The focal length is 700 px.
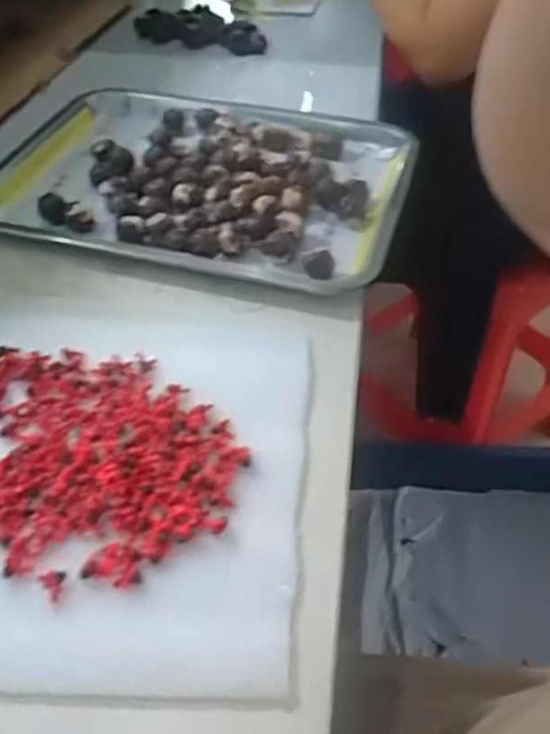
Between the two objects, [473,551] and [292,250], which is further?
[473,551]

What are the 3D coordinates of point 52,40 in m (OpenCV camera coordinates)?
(-0.267, -0.391, 0.836)

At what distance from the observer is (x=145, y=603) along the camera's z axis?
348mm

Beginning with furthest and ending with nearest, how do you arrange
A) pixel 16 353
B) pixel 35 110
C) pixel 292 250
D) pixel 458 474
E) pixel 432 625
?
1. pixel 458 474
2. pixel 432 625
3. pixel 35 110
4. pixel 292 250
5. pixel 16 353

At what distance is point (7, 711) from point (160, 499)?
0.394 ft

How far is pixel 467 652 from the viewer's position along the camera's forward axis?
98.4 centimetres

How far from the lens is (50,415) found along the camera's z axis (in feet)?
1.423

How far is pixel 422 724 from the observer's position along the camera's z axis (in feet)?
1.368

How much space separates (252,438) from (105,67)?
58.1 centimetres

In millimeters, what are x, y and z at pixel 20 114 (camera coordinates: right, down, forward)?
(-274, -272, 753)

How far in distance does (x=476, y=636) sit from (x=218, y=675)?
0.778 metres

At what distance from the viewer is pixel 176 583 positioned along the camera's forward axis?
0.354m

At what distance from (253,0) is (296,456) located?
78.0cm

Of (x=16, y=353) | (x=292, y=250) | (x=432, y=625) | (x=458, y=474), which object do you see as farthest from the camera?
(x=458, y=474)

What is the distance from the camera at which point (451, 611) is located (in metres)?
1.024

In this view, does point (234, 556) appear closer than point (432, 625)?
Yes

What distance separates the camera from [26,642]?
0.338 metres

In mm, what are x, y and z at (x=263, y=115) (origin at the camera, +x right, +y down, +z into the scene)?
(-12, -253, 702)

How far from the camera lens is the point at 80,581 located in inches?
14.02

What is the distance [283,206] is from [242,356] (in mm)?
159

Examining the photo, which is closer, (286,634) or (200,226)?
(286,634)

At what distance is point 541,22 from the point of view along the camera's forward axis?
0.581 ft

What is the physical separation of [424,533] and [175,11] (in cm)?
82.5
